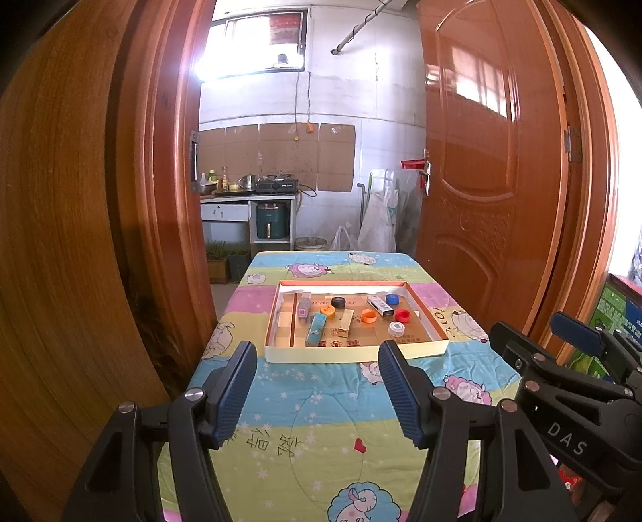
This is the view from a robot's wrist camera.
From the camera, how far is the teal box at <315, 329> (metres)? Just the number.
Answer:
0.415
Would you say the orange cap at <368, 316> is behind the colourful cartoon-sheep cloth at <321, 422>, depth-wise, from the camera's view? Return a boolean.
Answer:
true
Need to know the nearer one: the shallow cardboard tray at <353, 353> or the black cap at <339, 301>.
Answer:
shallow cardboard tray
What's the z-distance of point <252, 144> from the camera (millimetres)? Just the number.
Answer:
1992
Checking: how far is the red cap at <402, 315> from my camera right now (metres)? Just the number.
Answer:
0.472
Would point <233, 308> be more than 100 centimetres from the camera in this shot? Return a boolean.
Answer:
false
